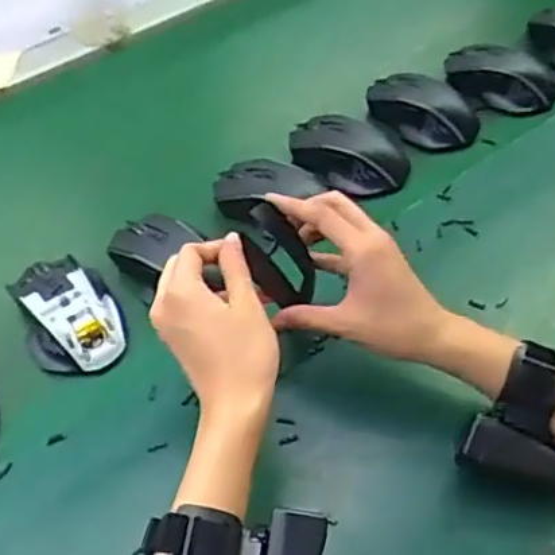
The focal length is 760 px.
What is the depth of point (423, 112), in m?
0.738
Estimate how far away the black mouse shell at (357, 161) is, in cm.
71.6
